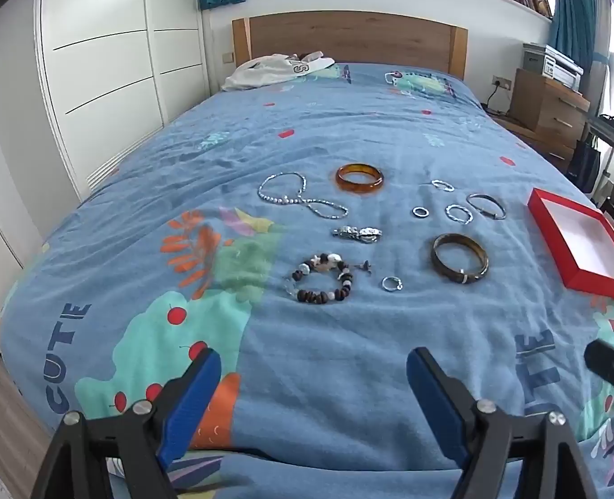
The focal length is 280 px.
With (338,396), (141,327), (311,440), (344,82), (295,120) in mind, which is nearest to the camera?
(311,440)

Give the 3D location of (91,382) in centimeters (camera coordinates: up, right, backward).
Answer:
(-13.1, -22.9, -19.7)

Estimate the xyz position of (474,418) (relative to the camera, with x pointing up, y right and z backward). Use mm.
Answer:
(-48, 49, -58)

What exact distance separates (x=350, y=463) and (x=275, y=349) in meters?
0.114

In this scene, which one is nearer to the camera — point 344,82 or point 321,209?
point 321,209

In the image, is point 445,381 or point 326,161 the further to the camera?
point 326,161

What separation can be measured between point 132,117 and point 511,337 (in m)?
1.532

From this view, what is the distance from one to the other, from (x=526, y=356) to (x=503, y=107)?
2173mm

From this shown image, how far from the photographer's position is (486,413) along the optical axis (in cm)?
5.8

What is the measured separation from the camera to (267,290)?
0.893ft

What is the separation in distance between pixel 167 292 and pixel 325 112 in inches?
25.70

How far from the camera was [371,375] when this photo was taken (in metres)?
0.200

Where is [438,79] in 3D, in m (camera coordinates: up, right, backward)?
(0.961, 0.709, -1.186)

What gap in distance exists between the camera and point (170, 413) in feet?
0.208

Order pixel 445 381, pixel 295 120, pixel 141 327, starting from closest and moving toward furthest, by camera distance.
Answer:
1. pixel 445 381
2. pixel 141 327
3. pixel 295 120

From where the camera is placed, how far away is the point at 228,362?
0.707 ft

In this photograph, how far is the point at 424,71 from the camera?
1232 millimetres

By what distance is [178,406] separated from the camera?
0.223 ft

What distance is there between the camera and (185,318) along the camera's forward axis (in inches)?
10.10

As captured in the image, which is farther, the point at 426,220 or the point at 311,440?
the point at 426,220

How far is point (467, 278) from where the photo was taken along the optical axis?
0.261 meters

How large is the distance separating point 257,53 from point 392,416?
2058 millimetres

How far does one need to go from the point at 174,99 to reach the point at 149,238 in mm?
1482
